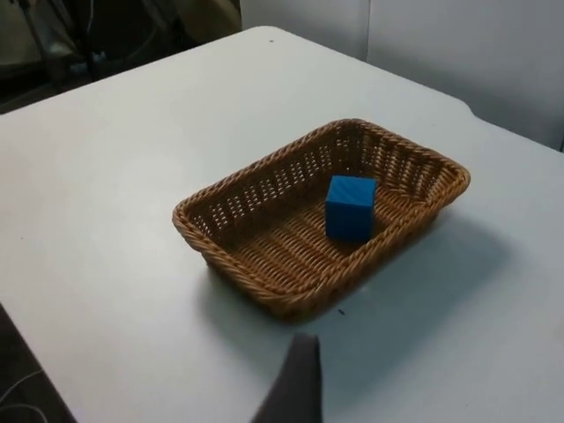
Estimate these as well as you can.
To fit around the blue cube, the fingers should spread 5.0 cm.
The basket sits 49.3 cm from the camera.
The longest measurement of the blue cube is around 7.3 cm.
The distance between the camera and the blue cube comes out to 57.2 cm.
